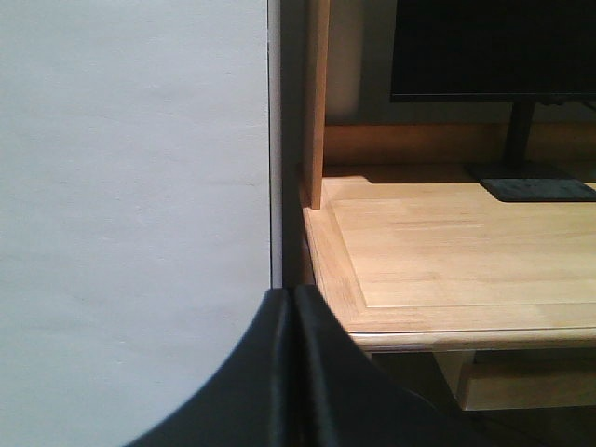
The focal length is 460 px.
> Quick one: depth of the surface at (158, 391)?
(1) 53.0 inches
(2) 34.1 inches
(2) 34.1 inches
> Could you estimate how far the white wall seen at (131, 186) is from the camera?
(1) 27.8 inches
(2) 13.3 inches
(1) 27.8 inches
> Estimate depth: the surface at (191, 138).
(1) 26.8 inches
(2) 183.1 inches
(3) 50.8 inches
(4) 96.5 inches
(1) 26.8 inches
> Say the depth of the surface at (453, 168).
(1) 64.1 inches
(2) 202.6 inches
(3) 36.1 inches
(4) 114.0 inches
(3) 36.1 inches
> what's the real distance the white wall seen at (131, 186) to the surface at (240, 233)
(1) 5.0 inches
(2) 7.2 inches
(2) 7.2 inches
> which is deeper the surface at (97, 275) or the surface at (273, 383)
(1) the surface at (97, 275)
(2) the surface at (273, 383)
(1) the surface at (97, 275)
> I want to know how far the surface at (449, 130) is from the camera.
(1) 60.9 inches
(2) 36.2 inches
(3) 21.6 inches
(2) 36.2 inches
